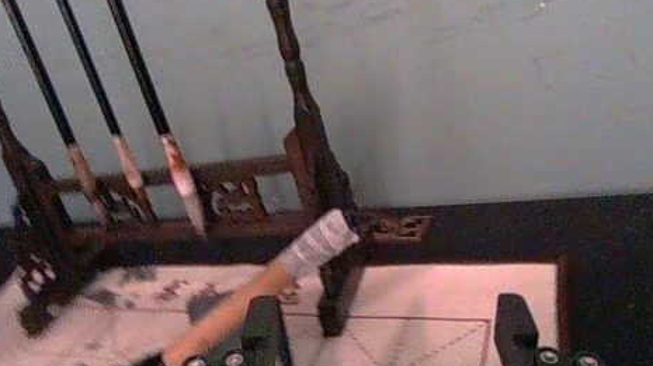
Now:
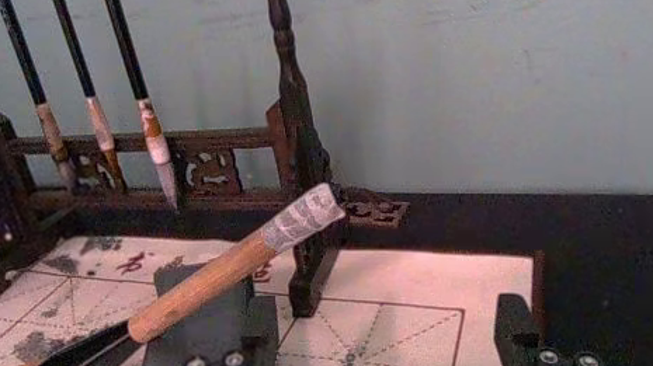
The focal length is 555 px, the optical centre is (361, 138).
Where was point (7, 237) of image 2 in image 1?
[49, 274]
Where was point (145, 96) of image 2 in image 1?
[167, 131]
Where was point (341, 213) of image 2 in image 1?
[355, 237]
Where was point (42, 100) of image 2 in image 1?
[72, 142]
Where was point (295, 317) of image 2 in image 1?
[325, 336]
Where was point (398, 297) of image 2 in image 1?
[424, 312]
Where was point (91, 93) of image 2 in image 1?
[117, 131]
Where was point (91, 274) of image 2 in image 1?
[130, 305]
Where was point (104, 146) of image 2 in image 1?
[133, 182]
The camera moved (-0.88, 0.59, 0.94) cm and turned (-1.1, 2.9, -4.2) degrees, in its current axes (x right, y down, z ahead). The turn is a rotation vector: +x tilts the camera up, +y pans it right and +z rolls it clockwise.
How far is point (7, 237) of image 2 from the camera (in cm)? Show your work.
Match in image 1: (49, 274)
Lens distortion: small
Corrected for the turn = (49, 274) rotated by (1.1, -2.9, 4.2) degrees = (3, 242)
Disparity in y = 242 - 237 = 5 px, too small to triangulate
Estimated depth ≈ 42.1 cm
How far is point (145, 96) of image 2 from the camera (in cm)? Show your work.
Match in image 1: (167, 131)
Lens distortion: small
Corrected for the turn = (167, 131) rotated by (1.1, -2.9, 4.2) degrees = (136, 105)
Disparity in x = 136 - 145 = -9 px, too small to triangulate
Estimated depth ≈ 35.0 cm
